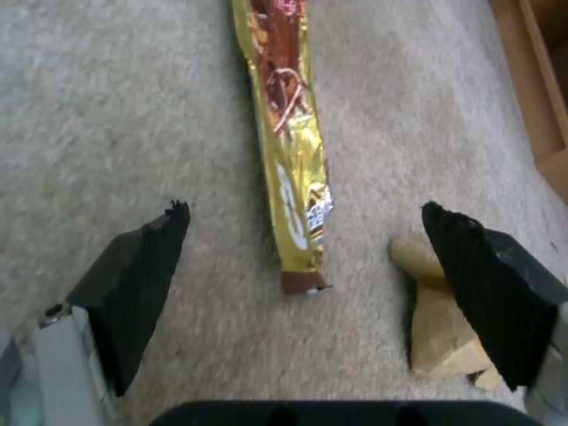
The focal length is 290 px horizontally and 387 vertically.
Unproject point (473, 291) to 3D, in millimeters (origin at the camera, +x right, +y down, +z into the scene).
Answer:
(66, 21, 101)

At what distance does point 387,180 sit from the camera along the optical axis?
246mm

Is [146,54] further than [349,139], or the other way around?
[349,139]

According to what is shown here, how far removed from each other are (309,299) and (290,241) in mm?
30

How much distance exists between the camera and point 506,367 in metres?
0.087

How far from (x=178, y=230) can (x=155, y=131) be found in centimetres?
4.0

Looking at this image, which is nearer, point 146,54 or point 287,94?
point 146,54

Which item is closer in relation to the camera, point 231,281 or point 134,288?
point 134,288

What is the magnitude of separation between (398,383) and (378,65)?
221 millimetres

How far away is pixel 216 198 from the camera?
0.459 ft

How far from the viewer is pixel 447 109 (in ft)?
1.251

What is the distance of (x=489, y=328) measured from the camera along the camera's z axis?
9.4cm

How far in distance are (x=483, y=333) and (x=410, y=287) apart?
0.134 metres

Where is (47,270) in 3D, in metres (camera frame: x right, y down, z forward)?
(-0.078, 0.014, 0.095)

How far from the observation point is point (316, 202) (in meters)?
0.172

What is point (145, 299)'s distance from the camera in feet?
0.290

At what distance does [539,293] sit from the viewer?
3.03 inches

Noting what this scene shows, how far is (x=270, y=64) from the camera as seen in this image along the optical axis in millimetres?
176

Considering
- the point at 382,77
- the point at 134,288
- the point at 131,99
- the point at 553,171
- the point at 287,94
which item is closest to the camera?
the point at 134,288

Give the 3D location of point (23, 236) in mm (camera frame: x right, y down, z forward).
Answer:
(-85, 6, 93)

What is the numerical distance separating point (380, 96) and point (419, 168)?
6.9 cm

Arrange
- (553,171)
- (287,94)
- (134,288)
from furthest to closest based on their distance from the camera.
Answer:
1. (553,171)
2. (287,94)
3. (134,288)

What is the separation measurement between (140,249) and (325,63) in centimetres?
18.8
